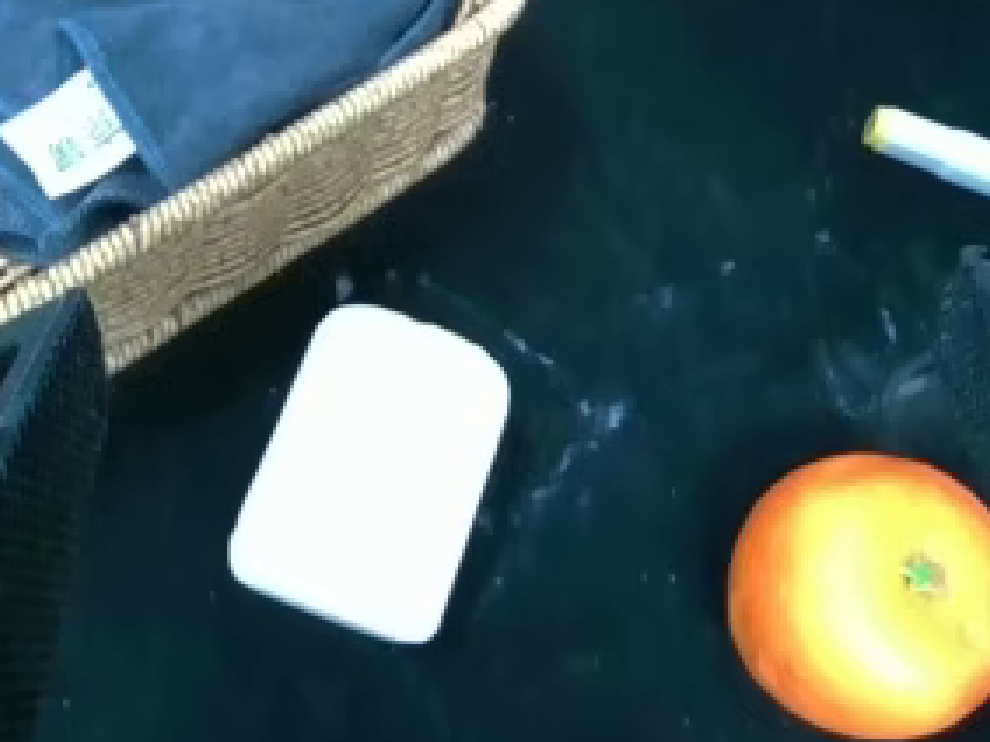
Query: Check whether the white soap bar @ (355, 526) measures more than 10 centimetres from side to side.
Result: nope
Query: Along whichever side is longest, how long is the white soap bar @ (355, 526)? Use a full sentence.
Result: Lengthwise, the white soap bar @ (355, 526) comes in at around 8.5 centimetres.
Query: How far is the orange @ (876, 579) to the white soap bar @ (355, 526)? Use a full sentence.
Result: The straight-line distance between the orange @ (876, 579) and the white soap bar @ (355, 526) is 13.3 centimetres.
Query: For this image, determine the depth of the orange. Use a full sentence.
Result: The orange appears at a camera distance of 28.1 centimetres.
